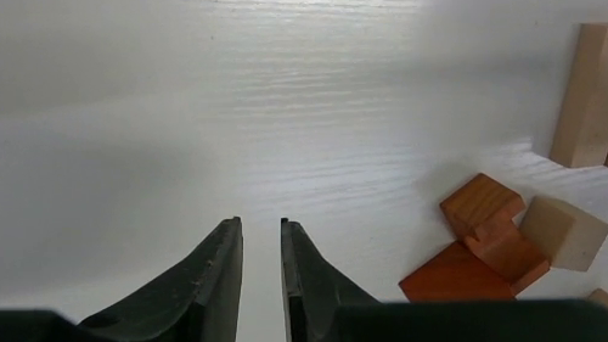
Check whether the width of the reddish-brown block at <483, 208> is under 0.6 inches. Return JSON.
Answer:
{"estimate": false}
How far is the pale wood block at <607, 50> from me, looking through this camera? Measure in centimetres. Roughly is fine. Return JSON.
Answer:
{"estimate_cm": 23}
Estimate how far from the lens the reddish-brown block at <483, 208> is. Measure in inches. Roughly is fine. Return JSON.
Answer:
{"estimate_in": 9}
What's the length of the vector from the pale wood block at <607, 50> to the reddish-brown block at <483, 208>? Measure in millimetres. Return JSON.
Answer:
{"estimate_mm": 99}
